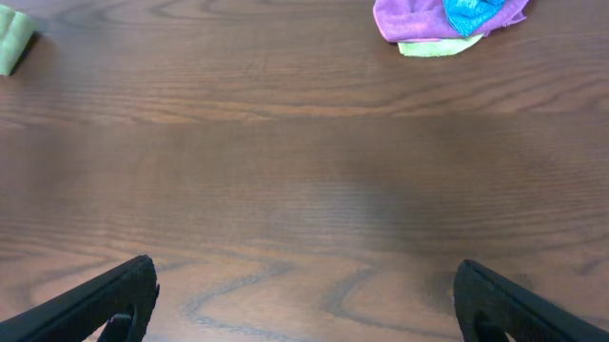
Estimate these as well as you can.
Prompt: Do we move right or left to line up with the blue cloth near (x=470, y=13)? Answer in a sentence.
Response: The side of the gripper that the blue cloth near (x=470, y=13) is on is the right.

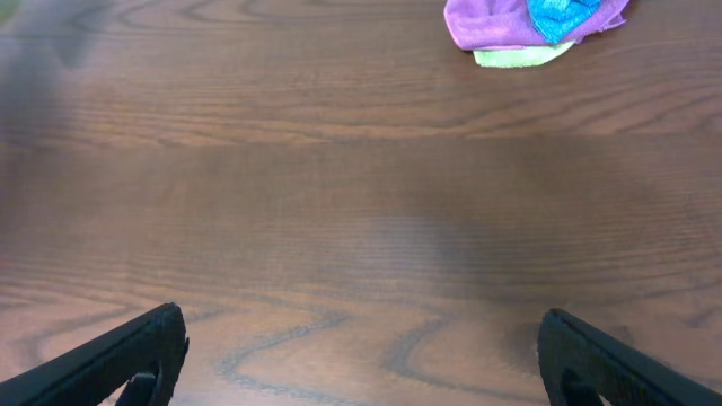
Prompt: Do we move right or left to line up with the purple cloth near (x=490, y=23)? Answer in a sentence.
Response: The side of the gripper that the purple cloth near (x=490, y=23) is on is the right.

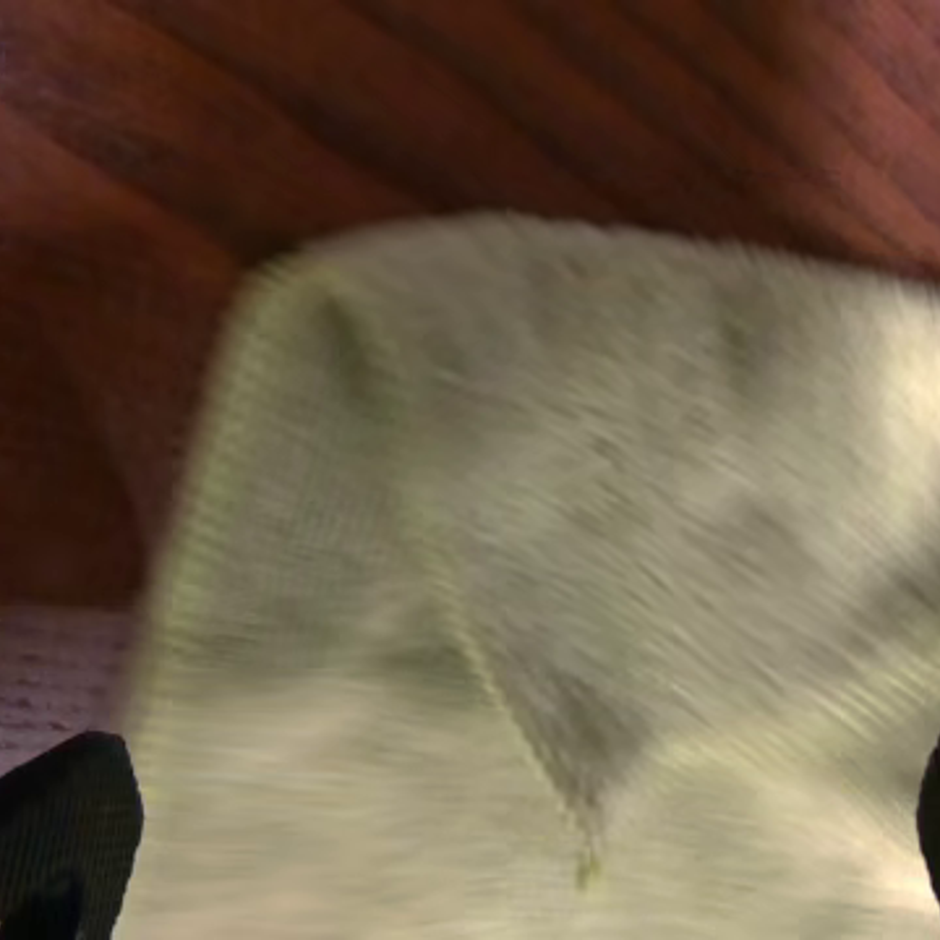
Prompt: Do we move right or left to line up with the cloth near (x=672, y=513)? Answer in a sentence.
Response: The side of the gripper that the cloth near (x=672, y=513) is on is the right.

